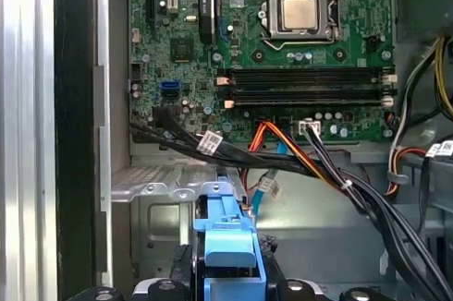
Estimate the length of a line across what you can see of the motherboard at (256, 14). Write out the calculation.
Physical span ≈ 24.5 cm
Edges: (130, 14), (392, 14)
Span in pixels = 392 - 130 = 262 px
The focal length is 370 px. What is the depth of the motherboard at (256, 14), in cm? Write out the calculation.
Depth = focal length × physical span / span in pixels = 370 × 24.5 / 262 = 34.6 cm
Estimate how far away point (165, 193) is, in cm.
20.2
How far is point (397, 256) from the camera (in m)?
0.240
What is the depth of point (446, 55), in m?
0.347
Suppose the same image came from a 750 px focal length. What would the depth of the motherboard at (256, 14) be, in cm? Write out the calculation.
Depth = focal length × physical span / span in pixels = 750 × 24.5 / 262 = 70.1 cm
